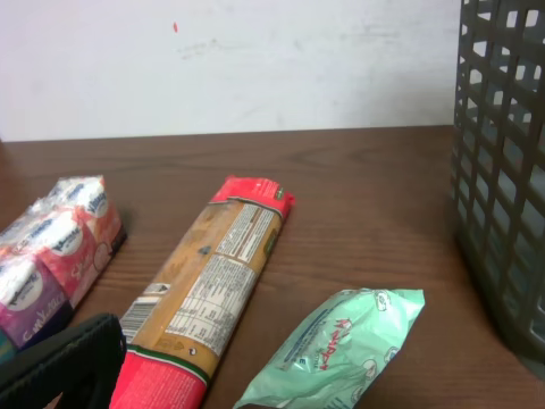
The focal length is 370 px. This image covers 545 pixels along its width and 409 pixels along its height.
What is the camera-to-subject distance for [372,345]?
0.230 meters

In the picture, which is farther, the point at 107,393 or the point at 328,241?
the point at 328,241

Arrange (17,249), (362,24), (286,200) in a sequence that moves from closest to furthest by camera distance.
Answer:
(17,249), (286,200), (362,24)

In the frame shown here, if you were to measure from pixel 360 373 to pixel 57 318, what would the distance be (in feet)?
0.789

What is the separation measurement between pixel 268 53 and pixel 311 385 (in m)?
0.474

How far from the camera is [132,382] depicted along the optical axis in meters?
0.235

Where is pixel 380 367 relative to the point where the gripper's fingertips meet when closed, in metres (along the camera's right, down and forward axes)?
(0.063, 0.070, 0.133)

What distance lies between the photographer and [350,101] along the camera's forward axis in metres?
0.578

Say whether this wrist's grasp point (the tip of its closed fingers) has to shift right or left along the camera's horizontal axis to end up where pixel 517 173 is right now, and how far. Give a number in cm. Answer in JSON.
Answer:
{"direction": "right", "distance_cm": 13.6}

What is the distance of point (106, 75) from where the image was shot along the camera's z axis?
0.596 m

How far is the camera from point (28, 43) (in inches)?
22.86

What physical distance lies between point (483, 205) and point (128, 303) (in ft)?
1.007

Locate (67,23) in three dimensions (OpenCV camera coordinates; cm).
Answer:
(-29.8, -26.5, 55.9)

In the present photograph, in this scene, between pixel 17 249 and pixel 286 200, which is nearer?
pixel 17 249

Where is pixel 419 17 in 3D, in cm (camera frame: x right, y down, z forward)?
(20.7, -26.2, 50.0)

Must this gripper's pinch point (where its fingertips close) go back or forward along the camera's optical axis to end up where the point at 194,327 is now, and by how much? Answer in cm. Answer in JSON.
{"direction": "forward", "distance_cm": 17.2}

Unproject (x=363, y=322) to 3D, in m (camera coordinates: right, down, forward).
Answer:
(0.060, 0.077, 0.237)

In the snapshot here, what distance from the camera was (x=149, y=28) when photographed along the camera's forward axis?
1.806 feet

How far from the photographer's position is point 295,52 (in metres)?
0.545

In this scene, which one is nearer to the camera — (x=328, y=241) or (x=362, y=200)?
(x=328, y=241)

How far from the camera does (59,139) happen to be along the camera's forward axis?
0.669 metres

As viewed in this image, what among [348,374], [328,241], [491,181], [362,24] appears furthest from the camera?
[362,24]

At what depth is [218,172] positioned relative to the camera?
521mm

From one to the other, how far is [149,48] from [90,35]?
87 mm

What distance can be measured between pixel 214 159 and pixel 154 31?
0.675 feet

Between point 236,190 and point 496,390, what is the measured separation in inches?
11.46

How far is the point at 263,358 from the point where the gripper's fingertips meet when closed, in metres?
0.197
